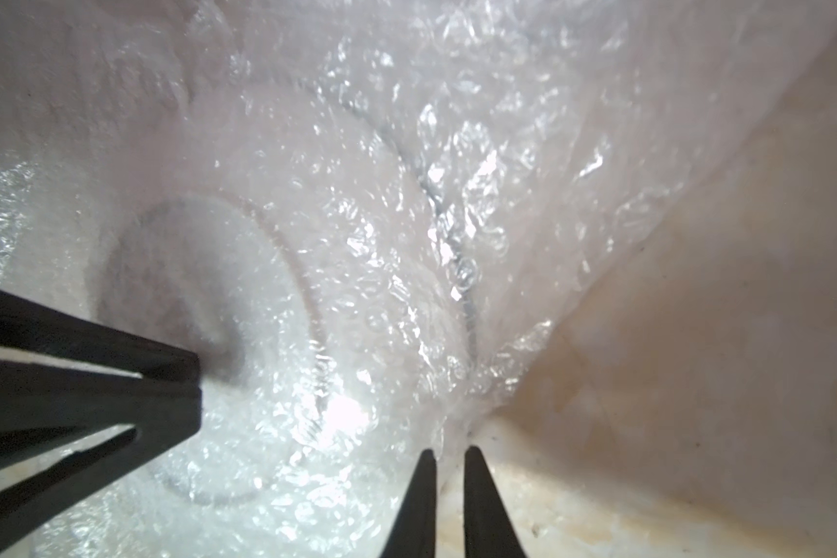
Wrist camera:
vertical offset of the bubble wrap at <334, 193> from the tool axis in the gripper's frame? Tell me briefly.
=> The gripper should go 6.4cm up.
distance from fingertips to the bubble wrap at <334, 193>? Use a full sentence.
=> The distance separating the bubble wrap at <334, 193> from the fingertips is 9.2cm.
